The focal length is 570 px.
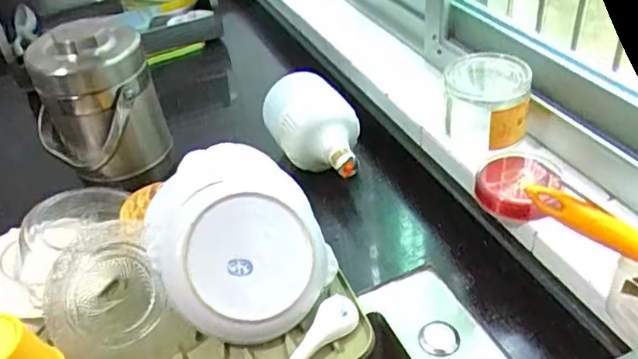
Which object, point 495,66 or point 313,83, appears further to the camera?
point 313,83

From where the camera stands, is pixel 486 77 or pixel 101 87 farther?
pixel 101 87

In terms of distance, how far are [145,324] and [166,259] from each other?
0.06 metres

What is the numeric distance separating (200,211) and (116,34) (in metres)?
0.32

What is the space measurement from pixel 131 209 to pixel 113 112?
163 mm

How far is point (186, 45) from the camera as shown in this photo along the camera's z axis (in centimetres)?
109.2

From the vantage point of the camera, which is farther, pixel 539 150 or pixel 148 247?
pixel 539 150

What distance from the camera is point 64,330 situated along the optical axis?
531mm

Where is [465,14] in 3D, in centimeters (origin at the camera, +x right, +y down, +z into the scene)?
(18.7, -21.0, 72.4)

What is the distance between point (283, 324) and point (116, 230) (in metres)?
0.19

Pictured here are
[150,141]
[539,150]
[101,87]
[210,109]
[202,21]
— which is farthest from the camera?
[210,109]

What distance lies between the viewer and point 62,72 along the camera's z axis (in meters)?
0.65

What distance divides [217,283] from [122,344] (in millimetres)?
103

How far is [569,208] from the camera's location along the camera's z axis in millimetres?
411

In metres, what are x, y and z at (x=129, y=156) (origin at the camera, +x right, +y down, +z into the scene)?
(-0.240, -0.029, 0.722)

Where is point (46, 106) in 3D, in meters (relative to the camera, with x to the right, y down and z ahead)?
(-0.342, -0.092, 0.716)

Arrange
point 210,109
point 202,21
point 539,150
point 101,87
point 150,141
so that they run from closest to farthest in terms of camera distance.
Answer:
point 539,150 < point 101,87 < point 150,141 < point 202,21 < point 210,109

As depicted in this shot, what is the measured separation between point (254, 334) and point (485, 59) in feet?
1.15

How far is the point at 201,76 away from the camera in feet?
3.81

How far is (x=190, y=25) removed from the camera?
1093mm

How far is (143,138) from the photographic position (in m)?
0.71

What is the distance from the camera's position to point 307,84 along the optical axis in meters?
0.72

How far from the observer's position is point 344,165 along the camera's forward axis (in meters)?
0.67
